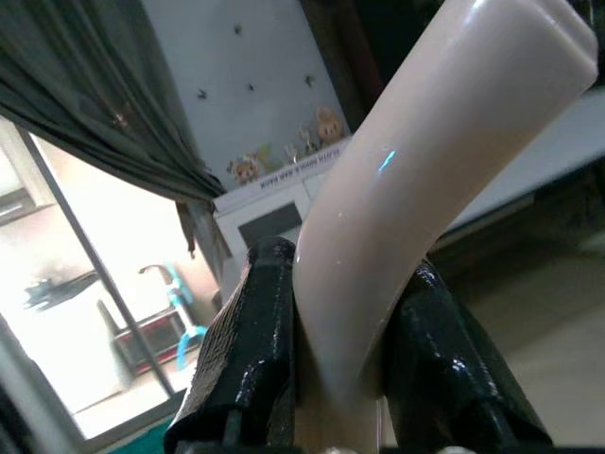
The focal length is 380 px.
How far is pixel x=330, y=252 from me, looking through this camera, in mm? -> Depth: 63 mm.
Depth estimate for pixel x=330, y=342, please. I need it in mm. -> That's 66 mm.
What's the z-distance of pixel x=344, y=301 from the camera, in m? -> It's about 0.063 m away.
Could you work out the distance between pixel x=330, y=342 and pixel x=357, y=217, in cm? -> Around 2.2 cm, point to point.
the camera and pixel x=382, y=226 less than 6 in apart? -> yes
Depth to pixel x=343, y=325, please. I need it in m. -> Somewhere near 0.064 m.
